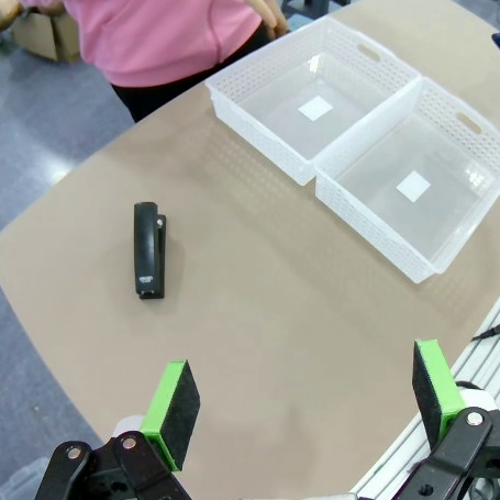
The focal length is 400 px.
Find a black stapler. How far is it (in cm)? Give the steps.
Pixel: (151, 224)
Edge pixels: (150, 202), (150, 298)
Size in the image = 298 - 202 = 96 px
Real size ~ 11.9 cm
Distance = focal length * real size / size in the image = 400 * 11.9 / 96 = 49.6 cm
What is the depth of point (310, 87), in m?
0.660
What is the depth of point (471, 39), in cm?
78.3
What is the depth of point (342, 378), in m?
0.467
